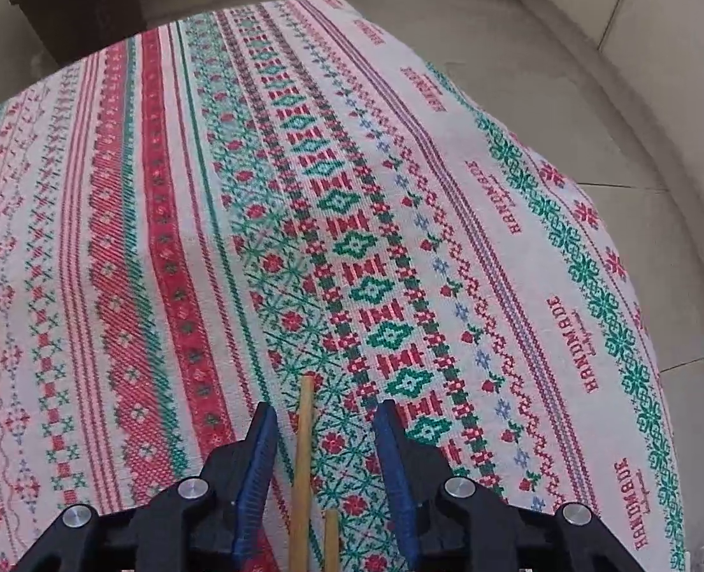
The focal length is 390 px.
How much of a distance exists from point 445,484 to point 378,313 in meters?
0.073

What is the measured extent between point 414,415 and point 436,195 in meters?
0.089

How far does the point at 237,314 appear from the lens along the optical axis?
0.136 metres

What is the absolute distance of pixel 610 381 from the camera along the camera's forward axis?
0.426ft

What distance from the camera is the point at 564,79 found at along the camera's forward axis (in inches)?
25.55

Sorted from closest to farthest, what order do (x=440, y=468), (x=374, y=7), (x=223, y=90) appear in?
(x=440, y=468), (x=223, y=90), (x=374, y=7)

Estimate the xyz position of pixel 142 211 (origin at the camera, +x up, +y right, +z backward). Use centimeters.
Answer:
(3.4, -8.9, -15.0)

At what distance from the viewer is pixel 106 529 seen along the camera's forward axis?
0.196 feet

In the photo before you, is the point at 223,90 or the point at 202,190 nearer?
the point at 202,190

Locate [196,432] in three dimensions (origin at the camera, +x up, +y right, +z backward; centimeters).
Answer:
(-5.0, -5.3, -12.1)

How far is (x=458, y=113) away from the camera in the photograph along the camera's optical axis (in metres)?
0.180

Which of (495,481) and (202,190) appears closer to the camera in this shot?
(495,481)

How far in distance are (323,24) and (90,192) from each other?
182 mm

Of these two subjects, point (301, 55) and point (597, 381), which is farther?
point (301, 55)

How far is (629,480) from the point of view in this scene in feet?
0.365

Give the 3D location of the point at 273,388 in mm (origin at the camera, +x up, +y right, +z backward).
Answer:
(-34, -26, -127)

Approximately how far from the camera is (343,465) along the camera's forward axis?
0.118 metres

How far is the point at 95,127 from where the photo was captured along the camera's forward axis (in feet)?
0.588

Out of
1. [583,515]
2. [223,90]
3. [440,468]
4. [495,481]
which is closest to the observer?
[583,515]

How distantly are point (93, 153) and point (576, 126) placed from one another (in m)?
0.714

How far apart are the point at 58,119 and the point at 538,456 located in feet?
1.040

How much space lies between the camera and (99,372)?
126 millimetres

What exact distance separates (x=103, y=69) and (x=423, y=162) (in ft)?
0.771
